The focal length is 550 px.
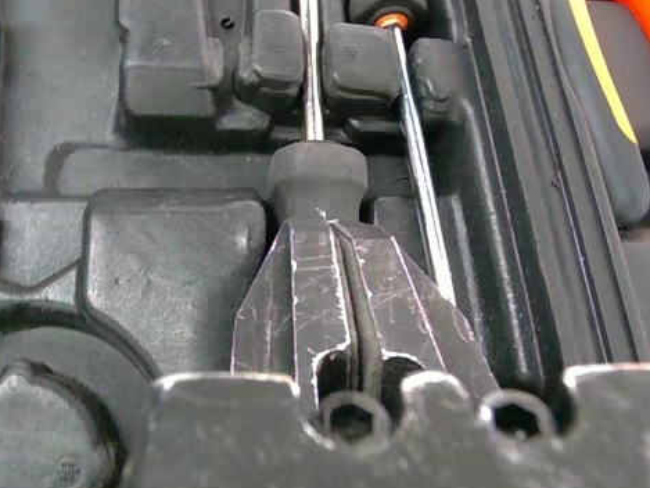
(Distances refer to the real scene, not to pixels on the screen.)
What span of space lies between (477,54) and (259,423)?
0.112m

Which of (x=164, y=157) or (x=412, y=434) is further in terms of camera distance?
(x=164, y=157)

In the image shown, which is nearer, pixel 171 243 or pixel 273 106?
pixel 171 243

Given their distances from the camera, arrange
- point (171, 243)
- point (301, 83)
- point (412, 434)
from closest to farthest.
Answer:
point (412, 434) < point (171, 243) < point (301, 83)

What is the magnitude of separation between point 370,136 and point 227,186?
3.5 cm

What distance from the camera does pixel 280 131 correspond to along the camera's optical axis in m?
0.127

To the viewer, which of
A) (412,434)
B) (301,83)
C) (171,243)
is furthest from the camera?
(301,83)

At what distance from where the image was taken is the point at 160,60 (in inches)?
4.49

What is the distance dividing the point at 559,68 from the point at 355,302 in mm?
93

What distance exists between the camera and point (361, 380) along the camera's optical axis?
0.220 feet

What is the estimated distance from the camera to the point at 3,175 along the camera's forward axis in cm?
11.4

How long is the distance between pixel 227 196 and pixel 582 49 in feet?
0.314

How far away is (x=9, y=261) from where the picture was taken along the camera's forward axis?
101 millimetres

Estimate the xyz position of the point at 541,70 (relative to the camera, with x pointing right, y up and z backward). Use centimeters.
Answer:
(5.1, 4.1, -13.1)

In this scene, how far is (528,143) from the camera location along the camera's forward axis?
123 millimetres

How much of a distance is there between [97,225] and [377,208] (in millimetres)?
59

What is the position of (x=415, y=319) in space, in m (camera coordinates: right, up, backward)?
(0.011, -0.009, -0.068)

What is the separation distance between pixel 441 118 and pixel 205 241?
6.3cm

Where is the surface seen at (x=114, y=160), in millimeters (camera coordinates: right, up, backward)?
(-48, 19, -122)

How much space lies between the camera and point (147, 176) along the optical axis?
12.2cm

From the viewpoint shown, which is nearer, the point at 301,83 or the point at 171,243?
the point at 171,243

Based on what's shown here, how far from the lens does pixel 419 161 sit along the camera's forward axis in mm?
125

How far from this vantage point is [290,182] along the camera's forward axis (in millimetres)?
104
